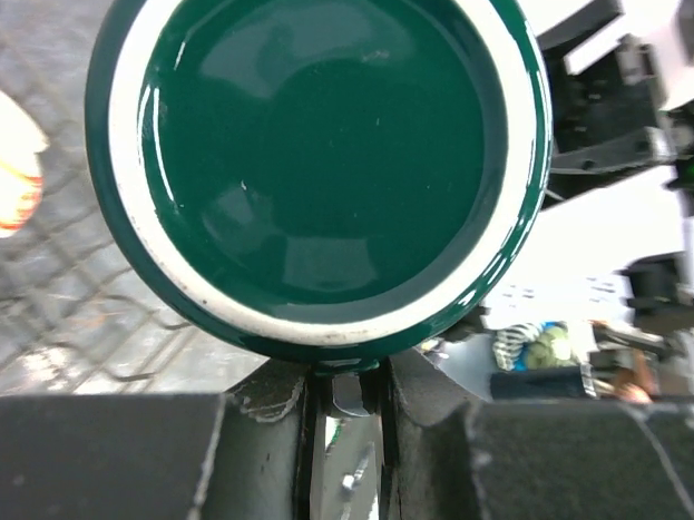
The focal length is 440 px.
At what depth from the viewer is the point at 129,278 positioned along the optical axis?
40.6 centimetres

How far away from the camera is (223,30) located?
0.272 ft

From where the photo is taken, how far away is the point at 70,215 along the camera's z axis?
0.380 meters

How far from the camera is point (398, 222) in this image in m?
0.091

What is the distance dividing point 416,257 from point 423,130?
2.6 cm

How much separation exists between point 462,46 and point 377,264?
45 millimetres

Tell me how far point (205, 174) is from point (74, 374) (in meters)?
0.343

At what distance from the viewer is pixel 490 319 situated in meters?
0.659

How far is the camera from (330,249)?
0.303ft

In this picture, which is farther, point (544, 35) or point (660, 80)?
point (544, 35)

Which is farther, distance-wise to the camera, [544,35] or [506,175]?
[544,35]

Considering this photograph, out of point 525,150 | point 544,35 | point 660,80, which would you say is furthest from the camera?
point 544,35

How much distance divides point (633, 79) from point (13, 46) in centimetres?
49.6

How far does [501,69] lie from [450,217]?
28 mm

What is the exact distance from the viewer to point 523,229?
0.080 m

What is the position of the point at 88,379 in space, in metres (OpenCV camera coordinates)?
(-0.212, 0.098, 0.360)

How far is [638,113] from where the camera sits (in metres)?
0.287

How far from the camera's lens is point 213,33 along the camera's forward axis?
0.271 feet

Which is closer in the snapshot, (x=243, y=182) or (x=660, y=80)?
(x=243, y=182)

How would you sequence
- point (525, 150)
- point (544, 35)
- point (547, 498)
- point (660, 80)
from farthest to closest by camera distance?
point (544, 35)
point (660, 80)
point (525, 150)
point (547, 498)

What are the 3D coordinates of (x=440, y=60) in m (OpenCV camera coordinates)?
(0.018, -0.039, 0.084)

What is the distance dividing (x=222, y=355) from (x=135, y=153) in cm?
41.2

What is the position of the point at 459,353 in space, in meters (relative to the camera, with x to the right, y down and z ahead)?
(0.232, 0.192, 0.893)
